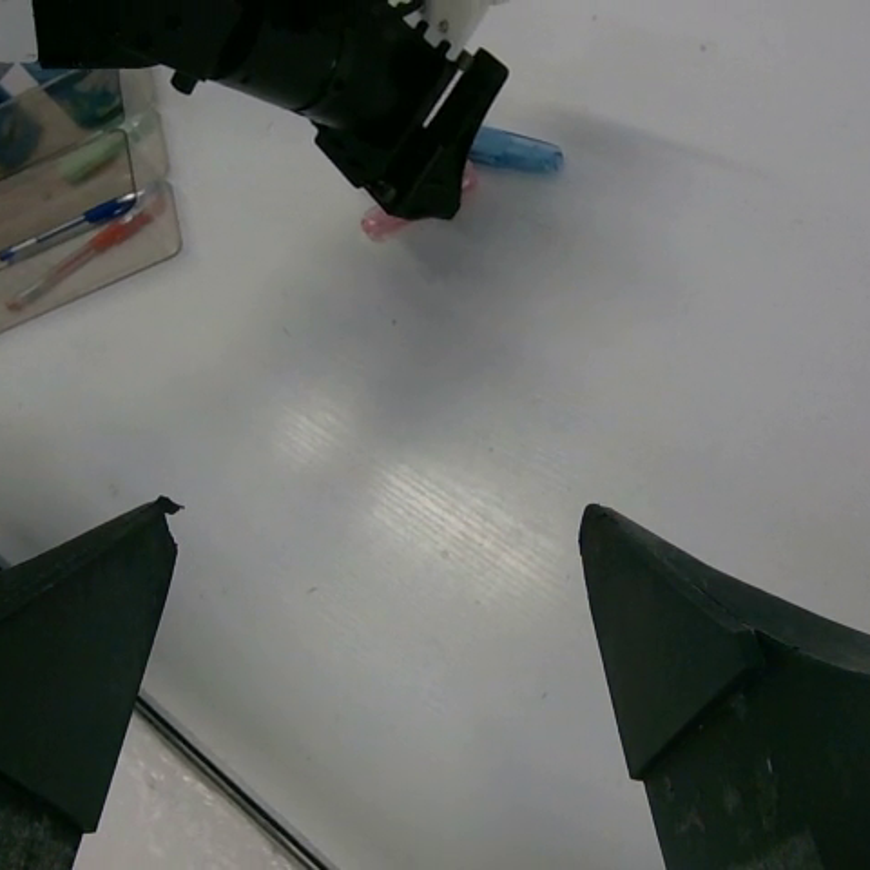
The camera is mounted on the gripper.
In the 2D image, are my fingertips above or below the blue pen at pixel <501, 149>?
In the 2D image, the fingertips are below the blue pen at pixel <501, 149>.
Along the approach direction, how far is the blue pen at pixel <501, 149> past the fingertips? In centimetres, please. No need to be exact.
Estimated 37 cm.
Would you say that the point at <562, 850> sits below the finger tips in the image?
Yes.
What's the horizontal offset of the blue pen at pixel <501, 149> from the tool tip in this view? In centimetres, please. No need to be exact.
About 7 cm to the right.
